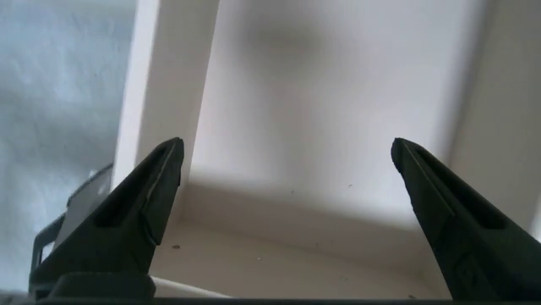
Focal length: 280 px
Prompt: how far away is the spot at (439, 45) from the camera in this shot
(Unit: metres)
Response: About 0.306 m from the camera.

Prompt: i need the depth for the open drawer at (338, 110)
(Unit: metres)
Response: The camera is 0.325 m from the open drawer at (338, 110).

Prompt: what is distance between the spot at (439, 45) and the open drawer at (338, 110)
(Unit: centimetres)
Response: I'd say 13.2 cm.

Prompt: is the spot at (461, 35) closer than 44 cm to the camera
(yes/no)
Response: Yes

